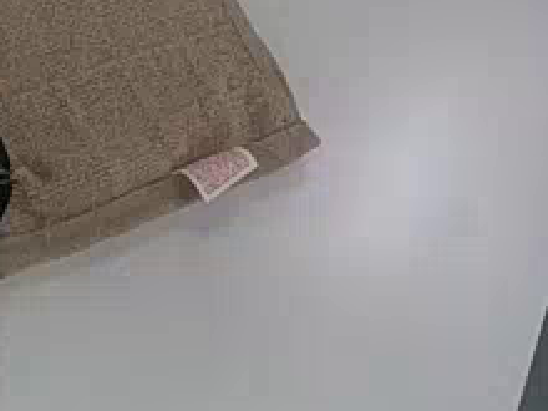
- Please identify which of the label @ (220, 173) and the spot at (481, 337) is nearest the camera.
- The label @ (220, 173).
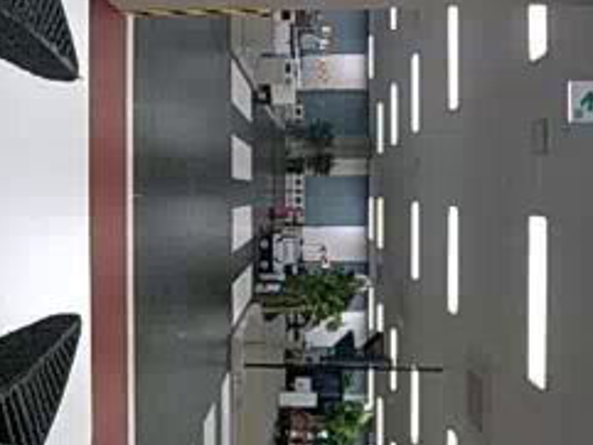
- Please identify which of the dark floor @ (180, 185) and the spot at (316, 70) is nearest the camera.
- The dark floor @ (180, 185).
